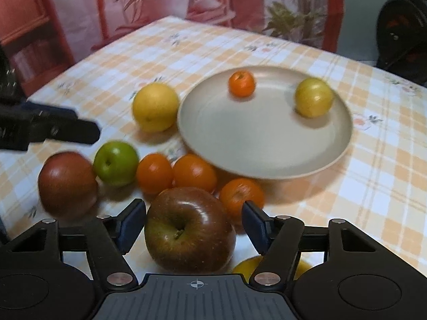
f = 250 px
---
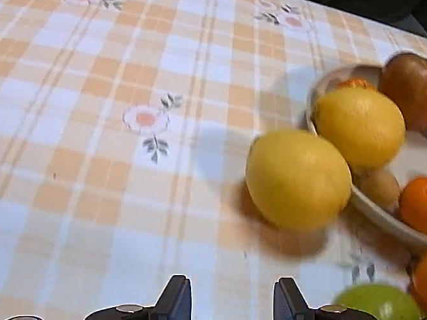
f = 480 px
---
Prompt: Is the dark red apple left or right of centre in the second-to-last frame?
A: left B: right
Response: A

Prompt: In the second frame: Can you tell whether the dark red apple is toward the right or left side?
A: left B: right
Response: B

